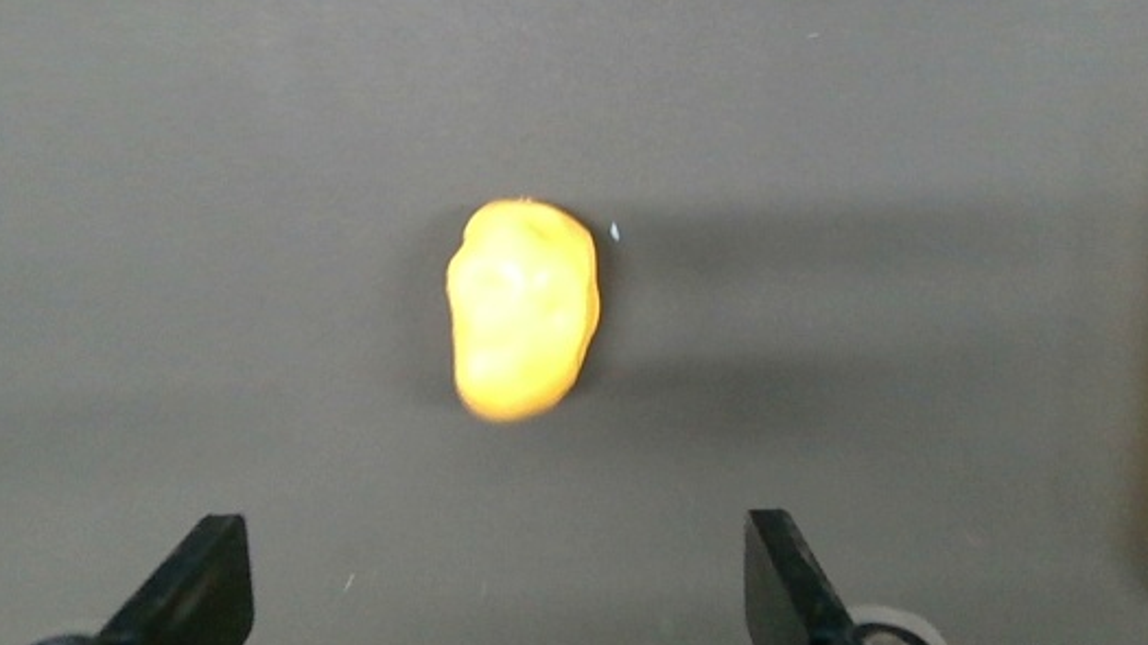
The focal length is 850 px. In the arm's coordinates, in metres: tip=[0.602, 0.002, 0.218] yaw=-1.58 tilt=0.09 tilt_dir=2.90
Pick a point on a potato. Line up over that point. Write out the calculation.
Potato: at (521, 307)
Spot straight below the gripper: (536, 328)
Error right in the image ~ -0.005 m
Error up in the image ~ 0.008 m
Image right, in the arm's axes = (cos(yaw), sin(yaw)) = (cos(-1.58), sin(-1.58)) = (-0.009, -1.000)
Image up, in the arm's axes = (-sin(yaw), cos(yaw)) = (1.000, -0.009)
Move = error right * image right + error up * image up = -0.005 * (-0.009, -1.000) + 0.008 * (1.000, -0.009) = (0.008, 0.005) m
New position = tip + move = (0.602, 0.002) + (0.008, 0.005) = (0.610, 0.007) m
Distance to move = sqrt(0.008**2 + 0.005**2) = 0.009 m
Lined up already (within 0.02 m)? 0.009 < 0.02, so yes
